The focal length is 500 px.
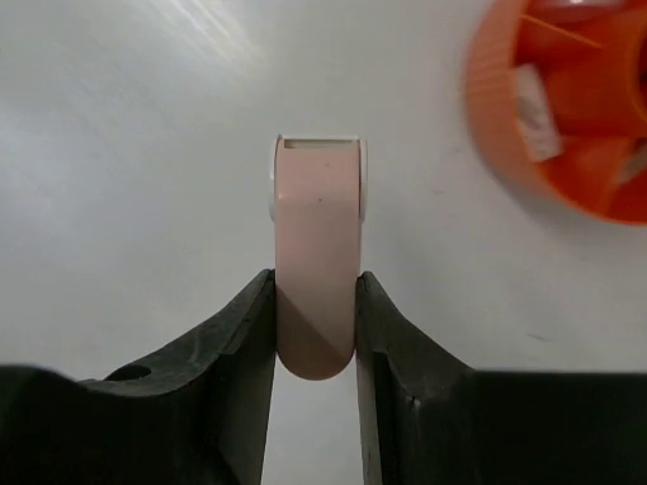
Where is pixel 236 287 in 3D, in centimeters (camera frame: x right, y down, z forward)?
(-5.8, 3.0, 33.8)

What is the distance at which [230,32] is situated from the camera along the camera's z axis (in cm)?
29.8

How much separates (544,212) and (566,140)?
0.065 metres

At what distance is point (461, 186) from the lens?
32.6 centimetres

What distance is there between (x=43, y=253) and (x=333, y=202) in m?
0.272

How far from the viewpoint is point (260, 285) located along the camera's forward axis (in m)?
0.131

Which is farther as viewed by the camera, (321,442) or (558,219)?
(321,442)

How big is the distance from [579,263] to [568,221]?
1.25 inches

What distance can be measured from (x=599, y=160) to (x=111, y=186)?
28.5cm

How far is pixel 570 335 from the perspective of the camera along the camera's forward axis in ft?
1.166

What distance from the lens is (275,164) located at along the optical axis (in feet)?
0.433

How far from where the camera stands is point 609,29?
0.219m

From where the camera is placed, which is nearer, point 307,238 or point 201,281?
point 307,238

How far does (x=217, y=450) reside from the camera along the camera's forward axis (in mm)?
74

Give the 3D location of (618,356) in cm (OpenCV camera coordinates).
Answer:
(21.6, 8.3, 36.1)

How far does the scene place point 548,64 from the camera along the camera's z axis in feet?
0.864

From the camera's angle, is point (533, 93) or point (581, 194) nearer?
point (581, 194)

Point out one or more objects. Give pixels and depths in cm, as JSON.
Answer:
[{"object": "glossy orange plastic divided tub", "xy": [490, 83], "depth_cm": 24.1}]
